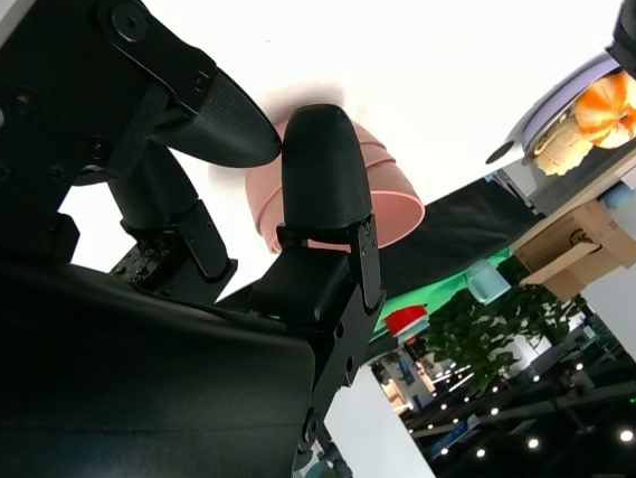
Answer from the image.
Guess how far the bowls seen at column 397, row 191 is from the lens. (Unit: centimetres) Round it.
31
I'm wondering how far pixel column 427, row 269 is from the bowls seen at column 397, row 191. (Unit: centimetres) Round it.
68
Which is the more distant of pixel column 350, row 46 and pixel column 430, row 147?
pixel column 430, row 147
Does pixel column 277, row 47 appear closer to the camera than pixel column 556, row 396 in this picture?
Yes
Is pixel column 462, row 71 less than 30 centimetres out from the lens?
No
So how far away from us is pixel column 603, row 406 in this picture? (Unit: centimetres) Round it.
428
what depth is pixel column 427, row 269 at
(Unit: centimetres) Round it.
96
